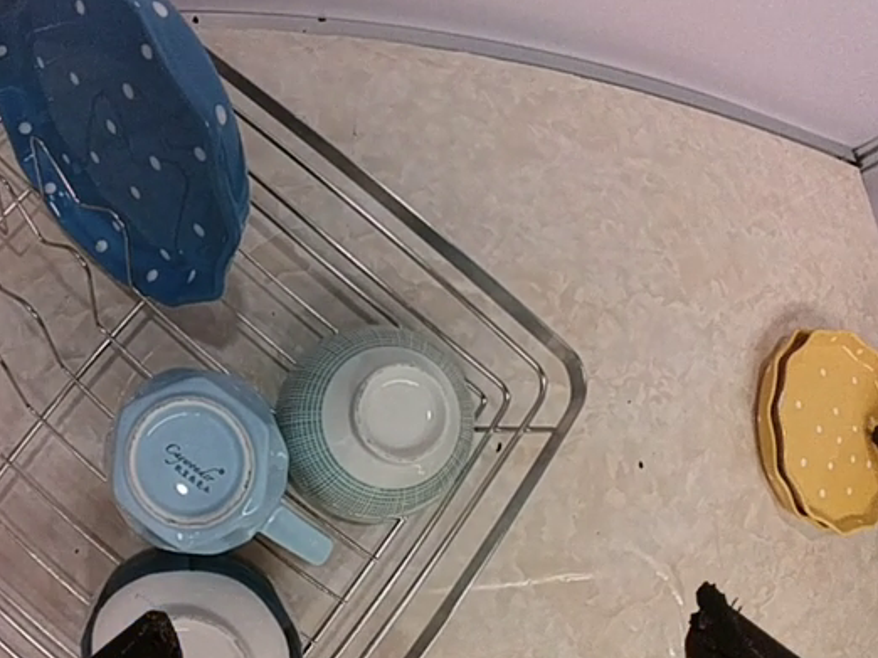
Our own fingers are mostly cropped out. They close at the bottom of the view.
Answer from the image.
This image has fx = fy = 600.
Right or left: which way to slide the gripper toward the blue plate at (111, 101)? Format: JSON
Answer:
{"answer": "left"}
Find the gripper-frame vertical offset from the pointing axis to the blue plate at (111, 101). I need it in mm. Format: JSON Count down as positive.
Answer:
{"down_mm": -88}
